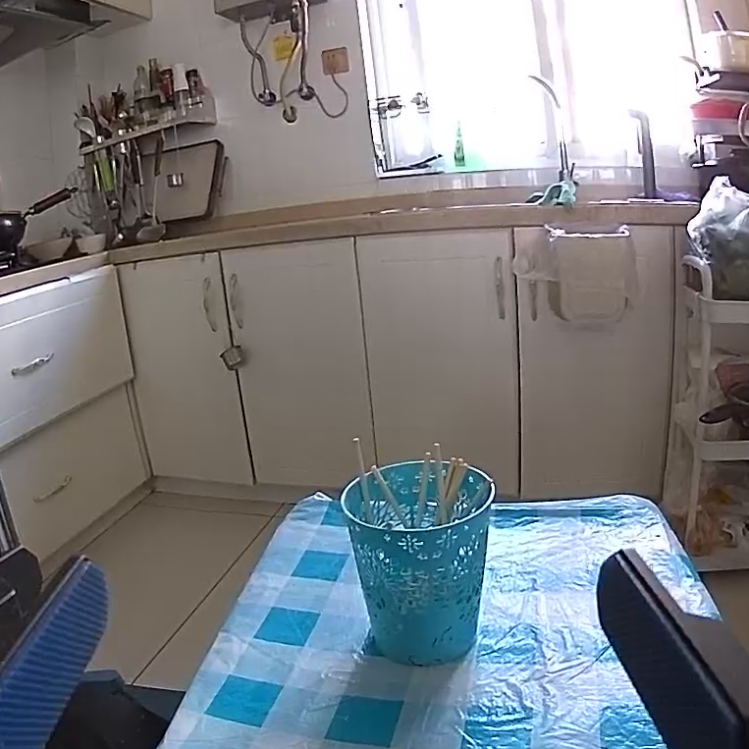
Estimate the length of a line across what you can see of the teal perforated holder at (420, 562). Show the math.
Physical size ~ 10.8 cm
Edge pixels: (358, 575), (484, 562)
Size in the image = sqrt((484 - 358)**2 + (575 - 562)**2) = 127 px
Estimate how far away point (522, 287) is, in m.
1.301
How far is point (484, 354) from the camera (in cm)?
138.5
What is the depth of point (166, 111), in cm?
184.7
